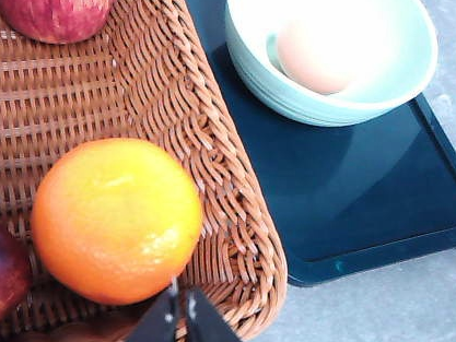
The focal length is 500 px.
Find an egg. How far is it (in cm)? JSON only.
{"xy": [327, 48], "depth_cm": 36.4}
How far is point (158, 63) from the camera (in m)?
0.278
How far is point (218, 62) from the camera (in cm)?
34.7
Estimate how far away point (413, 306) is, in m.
0.300
